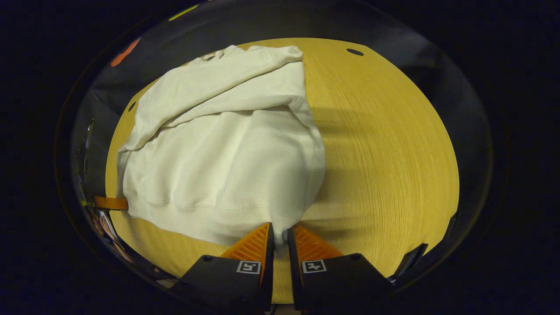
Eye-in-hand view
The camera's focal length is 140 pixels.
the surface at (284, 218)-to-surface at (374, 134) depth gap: 1.4 in.
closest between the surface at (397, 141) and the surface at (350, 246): The surface at (350, 246).
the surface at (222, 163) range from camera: 6.3 in.
